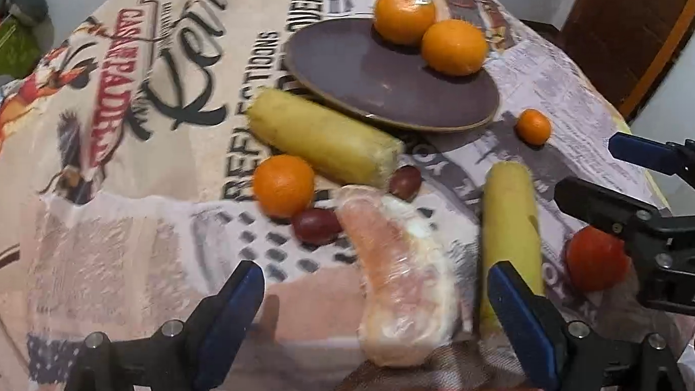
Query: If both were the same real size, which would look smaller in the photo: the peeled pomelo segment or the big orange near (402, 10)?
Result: the big orange
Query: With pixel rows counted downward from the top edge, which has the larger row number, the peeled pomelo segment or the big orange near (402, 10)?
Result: the peeled pomelo segment
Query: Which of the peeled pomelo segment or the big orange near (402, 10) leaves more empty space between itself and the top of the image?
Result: the peeled pomelo segment
